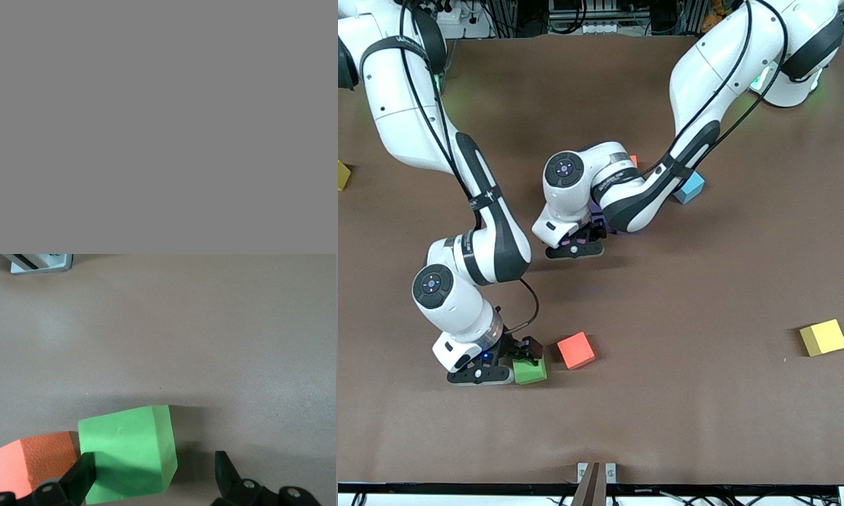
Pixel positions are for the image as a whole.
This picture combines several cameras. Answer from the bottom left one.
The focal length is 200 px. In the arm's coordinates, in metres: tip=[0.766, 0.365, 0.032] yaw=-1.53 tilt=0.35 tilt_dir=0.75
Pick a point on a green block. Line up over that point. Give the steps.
Green block: pixel (128, 453)
Spot straight below the gripper: (156, 454)
Gap right in the image ≈ -0.011 m
Gap up in the image ≈ 0.005 m
Image right, in the arm's axes = (cos(yaw), sin(yaw)) = (cos(-1.53), sin(-1.53)) = (0.041, -0.999)
Image up, in the arm's axes = (-sin(yaw), cos(yaw)) = (0.999, 0.041)
Move = gap right · image right + gap up · image up = -0.011 · (0.041, -0.999) + 0.005 · (0.999, 0.041) = (0.005, 0.011) m
New position = tip + move = (0.766, 0.365) + (0.005, 0.011) = (0.771, 0.376) m
Length of the move = √(0.005² + 0.011²) = 0.012 m
Lined up already (within 0.02 m)? 0.012 < 0.02, so yes
